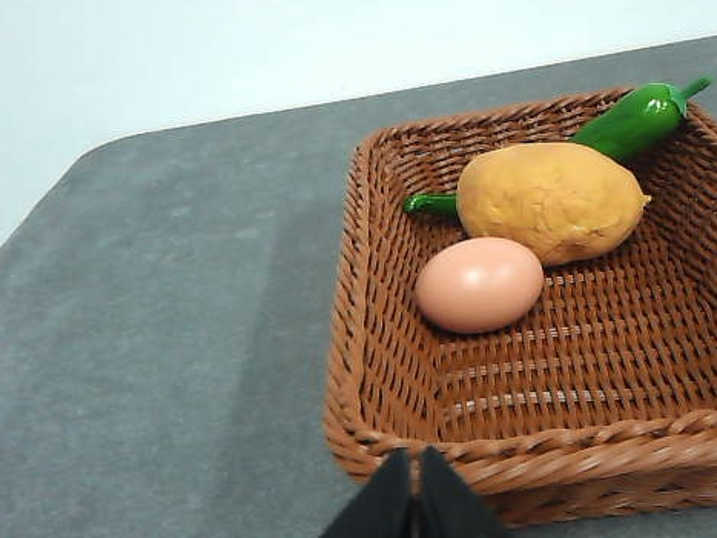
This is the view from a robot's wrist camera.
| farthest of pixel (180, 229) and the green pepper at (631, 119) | Pixel (180, 229). |
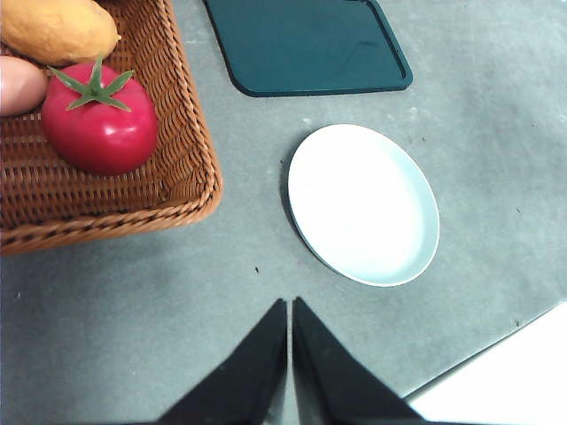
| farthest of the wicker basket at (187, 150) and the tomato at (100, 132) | The wicker basket. |
